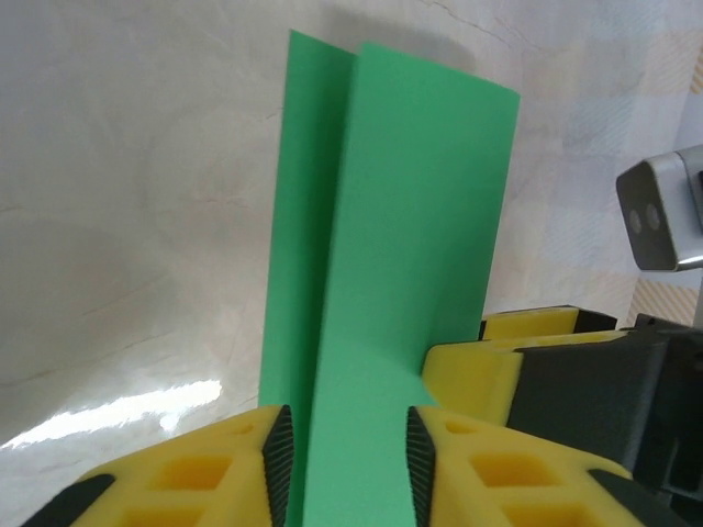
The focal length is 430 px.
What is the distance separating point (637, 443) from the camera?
0.390ft

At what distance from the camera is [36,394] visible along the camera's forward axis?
89 mm

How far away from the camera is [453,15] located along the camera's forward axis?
16.2cm

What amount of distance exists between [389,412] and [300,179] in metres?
0.089

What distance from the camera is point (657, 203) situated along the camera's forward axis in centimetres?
15.1

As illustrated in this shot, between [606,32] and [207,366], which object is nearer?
[207,366]

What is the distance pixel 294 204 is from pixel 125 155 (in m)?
0.049

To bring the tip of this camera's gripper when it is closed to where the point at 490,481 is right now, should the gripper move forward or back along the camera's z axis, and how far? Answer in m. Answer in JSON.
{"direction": "back", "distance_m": 0.020}

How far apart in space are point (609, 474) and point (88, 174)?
0.350 ft

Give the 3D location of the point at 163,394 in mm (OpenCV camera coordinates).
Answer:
(-47, 33, 110)

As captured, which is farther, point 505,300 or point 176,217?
point 505,300

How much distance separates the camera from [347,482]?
5.97 inches

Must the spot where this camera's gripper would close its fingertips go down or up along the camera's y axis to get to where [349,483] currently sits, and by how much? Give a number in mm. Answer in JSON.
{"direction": "down", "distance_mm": 43}

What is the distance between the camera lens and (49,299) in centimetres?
8.7

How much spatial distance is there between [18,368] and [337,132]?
101 mm

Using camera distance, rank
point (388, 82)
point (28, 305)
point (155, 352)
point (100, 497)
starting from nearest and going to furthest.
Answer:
point (100, 497) < point (28, 305) < point (155, 352) < point (388, 82)

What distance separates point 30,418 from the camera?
0.090 metres

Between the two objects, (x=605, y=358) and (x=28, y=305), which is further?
(x=605, y=358)

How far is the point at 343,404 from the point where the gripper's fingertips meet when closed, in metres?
0.052

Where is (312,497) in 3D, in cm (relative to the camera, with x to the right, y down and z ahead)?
(-1.1, 7.9, 14.5)

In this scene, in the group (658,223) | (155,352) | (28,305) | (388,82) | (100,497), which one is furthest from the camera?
(658,223)

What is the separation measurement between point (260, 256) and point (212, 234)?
0.017 m

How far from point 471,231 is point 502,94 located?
49 millimetres

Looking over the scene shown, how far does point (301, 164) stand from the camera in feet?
0.414

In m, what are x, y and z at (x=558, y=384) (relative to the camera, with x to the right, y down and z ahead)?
(0.061, 0.034, 0.122)

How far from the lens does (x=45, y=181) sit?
0.082 metres

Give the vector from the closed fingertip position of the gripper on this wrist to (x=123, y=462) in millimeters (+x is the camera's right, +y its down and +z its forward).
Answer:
(-36, -4, -26)
